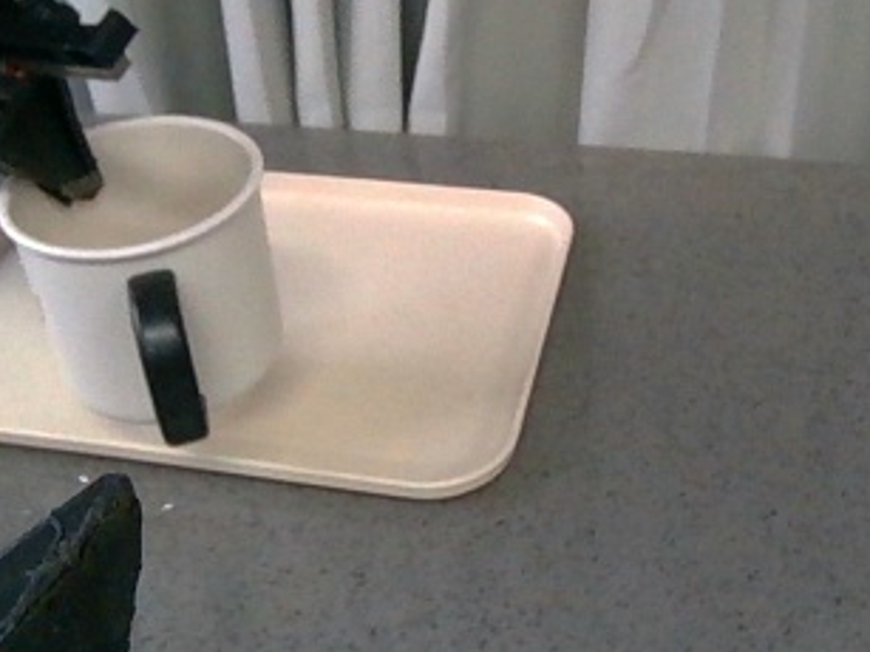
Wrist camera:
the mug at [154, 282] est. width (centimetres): 9.4
